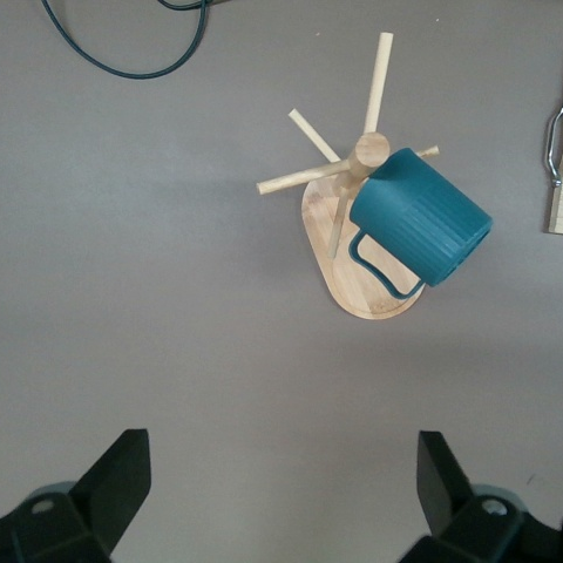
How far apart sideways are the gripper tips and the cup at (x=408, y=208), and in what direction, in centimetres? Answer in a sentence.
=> The lateral offset of the cup at (x=408, y=208) from the gripper fingertips is 8.4 centimetres to the right.
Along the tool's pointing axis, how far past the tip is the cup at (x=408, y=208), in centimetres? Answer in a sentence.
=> Looking down the gripper's axis, the fingertips are behind the cup at (x=408, y=208) by 19.3 centimetres.
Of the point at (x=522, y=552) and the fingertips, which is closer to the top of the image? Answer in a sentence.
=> The fingertips are closer to the top edge than the point at (x=522, y=552).
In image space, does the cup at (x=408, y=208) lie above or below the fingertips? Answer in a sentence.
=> In the image, the cup at (x=408, y=208) is above the fingertips.
